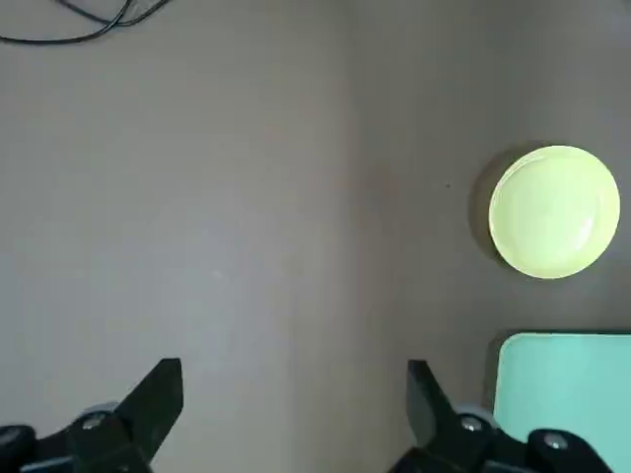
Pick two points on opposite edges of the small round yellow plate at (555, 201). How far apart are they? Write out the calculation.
True size ≈ 18.6 cm
Edges: (554, 146), (554, 278)
Size in pixels = 278 - 146 = 132 px
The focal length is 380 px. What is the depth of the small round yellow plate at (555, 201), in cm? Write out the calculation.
Distance from the camera = focal length * true size / size in pixels = 380 * 18.6 / 132 = 53.5 cm
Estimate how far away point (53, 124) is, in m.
0.517
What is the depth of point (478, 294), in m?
0.561
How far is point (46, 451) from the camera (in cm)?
9.4
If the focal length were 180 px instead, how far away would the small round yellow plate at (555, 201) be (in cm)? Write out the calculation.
Distance from the camera = focal length * true size / size in pixels = 180 * 18.6 / 132 = 25.4 cm
